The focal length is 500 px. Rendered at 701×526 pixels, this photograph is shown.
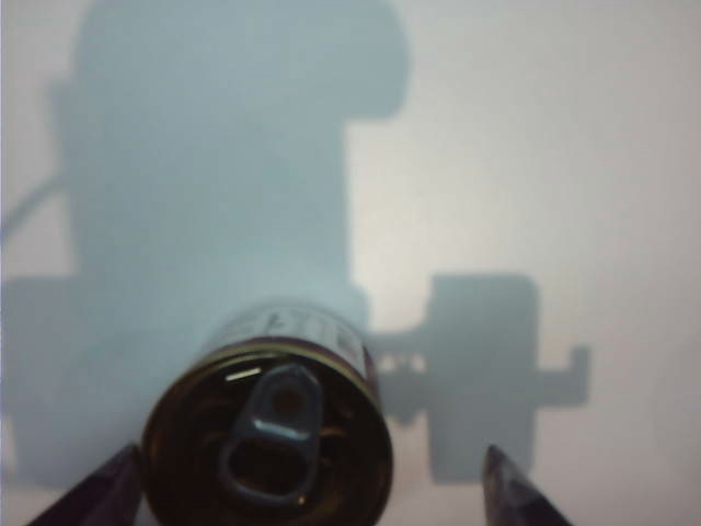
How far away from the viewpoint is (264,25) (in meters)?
0.126

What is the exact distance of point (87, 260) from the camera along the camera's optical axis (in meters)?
0.135

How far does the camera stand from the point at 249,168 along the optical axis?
5.17 inches

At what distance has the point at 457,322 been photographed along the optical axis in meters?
0.141

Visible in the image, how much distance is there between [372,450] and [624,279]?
0.086 metres

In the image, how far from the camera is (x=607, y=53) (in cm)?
12.9

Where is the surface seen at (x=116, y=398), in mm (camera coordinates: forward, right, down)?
(142, -69, 38)

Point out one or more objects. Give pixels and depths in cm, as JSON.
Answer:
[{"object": "can", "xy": [268, 433], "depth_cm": 10.0}]

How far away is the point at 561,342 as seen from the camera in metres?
0.143

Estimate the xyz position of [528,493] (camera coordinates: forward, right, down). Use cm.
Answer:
(8.3, 2.8, 3.8)

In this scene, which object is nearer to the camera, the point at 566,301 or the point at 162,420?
the point at 162,420

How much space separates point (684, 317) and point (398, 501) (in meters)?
0.099

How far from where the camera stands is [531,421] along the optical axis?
0.147 m

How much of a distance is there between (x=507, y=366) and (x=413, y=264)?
0.041 m

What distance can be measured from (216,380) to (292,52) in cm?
8.3

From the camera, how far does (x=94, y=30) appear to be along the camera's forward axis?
0.409ft
